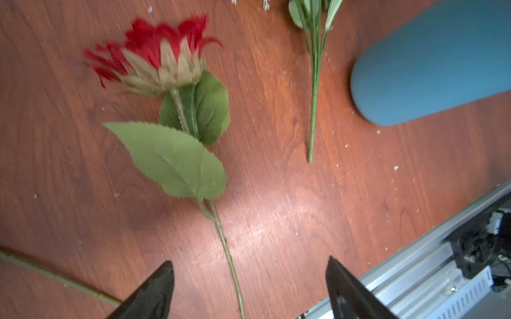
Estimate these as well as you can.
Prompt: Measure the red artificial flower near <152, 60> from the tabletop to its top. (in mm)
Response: Approximately 71 mm

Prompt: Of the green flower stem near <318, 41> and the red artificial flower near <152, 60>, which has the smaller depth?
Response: The red artificial flower

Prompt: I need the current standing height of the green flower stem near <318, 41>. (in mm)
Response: Approximately 30 mm

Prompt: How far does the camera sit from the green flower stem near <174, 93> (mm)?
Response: Approximately 154 mm

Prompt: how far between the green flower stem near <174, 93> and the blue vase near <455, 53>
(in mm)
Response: Approximately 225 mm

